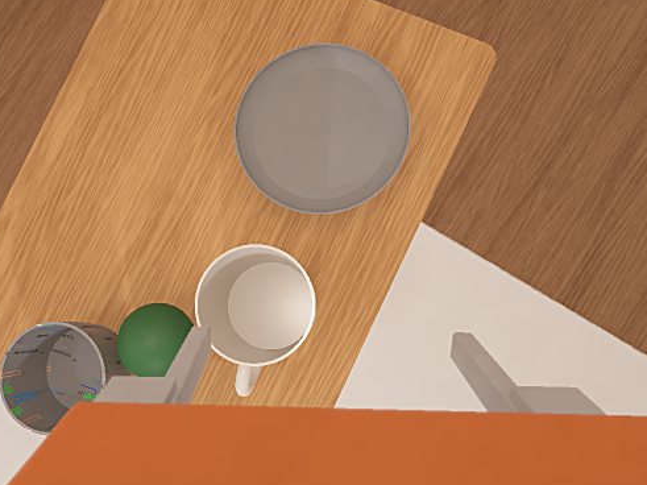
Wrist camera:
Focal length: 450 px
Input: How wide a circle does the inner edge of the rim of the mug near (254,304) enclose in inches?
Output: 3
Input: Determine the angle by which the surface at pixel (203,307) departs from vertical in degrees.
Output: 1
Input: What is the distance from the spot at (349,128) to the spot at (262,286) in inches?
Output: 7
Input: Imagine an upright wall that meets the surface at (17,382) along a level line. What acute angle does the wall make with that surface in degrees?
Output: 2
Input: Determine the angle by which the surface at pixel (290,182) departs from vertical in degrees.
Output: 90
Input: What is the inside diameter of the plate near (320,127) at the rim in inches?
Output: 6
